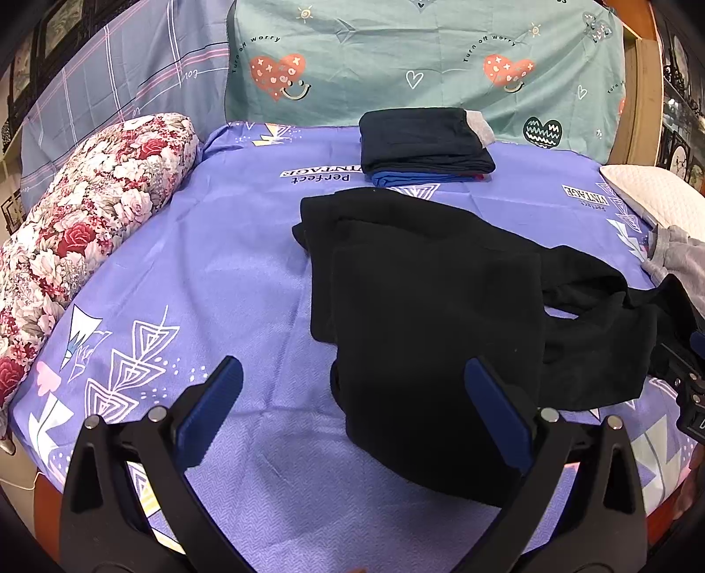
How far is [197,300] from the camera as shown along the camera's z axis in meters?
0.278

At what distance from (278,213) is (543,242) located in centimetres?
41.1

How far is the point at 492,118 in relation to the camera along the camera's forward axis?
21.93 inches

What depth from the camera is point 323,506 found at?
125 mm

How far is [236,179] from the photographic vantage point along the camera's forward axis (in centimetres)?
47.9

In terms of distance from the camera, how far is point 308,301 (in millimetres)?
271

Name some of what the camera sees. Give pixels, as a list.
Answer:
- floral bolster (84, 221)

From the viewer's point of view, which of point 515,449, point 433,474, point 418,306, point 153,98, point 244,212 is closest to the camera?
point 515,449

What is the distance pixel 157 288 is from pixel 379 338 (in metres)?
0.309

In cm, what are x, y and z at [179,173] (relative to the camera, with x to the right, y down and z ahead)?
(-40.4, -25.0, 50.4)

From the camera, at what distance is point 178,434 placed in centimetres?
5.9

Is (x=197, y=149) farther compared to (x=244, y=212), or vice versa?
(x=197, y=149)

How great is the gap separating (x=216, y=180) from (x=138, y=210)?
0.595 ft

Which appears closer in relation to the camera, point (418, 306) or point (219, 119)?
point (418, 306)

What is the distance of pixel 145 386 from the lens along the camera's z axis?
18.9 cm

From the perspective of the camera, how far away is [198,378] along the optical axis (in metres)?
0.203

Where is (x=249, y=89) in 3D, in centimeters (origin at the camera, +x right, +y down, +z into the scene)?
(-27.5, -51.6, 55.6)

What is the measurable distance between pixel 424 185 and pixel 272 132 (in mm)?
425
